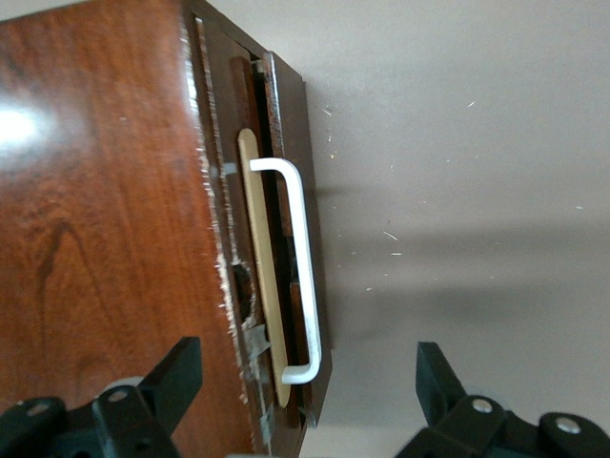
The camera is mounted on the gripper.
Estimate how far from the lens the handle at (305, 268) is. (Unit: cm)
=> 24.7 cm
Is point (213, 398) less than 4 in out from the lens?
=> nope
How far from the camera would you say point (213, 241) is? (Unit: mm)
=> 204 mm
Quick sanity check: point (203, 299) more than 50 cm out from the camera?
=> nope
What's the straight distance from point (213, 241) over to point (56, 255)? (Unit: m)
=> 0.108 m
